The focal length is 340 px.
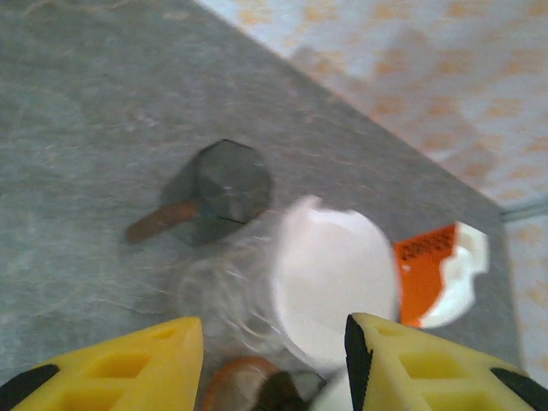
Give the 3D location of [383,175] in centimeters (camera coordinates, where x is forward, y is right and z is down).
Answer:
(60.0, 20.2, -5.4)

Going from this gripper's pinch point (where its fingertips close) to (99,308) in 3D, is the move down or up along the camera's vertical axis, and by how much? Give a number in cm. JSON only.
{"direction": "down", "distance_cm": 5.9}

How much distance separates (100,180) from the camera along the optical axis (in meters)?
0.339

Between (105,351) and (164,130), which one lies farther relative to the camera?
(164,130)

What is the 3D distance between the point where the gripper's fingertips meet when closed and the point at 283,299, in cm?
9.3

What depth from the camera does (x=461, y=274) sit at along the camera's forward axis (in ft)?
1.498

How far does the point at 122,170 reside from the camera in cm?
35.3

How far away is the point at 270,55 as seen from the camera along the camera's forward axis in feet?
1.732

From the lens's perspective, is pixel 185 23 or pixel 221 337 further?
pixel 185 23

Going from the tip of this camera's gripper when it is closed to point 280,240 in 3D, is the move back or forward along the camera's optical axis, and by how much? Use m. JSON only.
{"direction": "forward", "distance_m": 0.104}

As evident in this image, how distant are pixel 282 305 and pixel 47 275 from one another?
23.0cm

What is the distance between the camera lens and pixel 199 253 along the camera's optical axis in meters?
0.375

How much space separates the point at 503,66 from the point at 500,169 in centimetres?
29.4

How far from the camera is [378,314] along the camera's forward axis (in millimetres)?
215

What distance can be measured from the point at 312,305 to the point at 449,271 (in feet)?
1.132

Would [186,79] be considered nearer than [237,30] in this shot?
Yes

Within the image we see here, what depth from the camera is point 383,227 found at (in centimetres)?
56.0

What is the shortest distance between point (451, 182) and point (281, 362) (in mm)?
561

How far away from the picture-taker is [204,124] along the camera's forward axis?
0.425m

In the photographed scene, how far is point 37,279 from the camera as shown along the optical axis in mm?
288

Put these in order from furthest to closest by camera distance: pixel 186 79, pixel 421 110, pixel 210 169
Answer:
pixel 421 110
pixel 186 79
pixel 210 169

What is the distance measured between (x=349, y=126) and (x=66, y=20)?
42.9cm

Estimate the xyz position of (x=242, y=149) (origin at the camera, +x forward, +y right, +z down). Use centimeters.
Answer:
(32.7, -2.6, -5.5)

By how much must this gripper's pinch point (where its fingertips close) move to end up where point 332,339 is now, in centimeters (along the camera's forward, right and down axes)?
(9.7, 3.4, 4.1)

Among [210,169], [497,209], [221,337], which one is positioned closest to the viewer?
[210,169]

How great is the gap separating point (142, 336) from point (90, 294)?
0.890ft

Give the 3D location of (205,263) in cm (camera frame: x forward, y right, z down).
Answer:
(37.5, -7.2, 6.3)
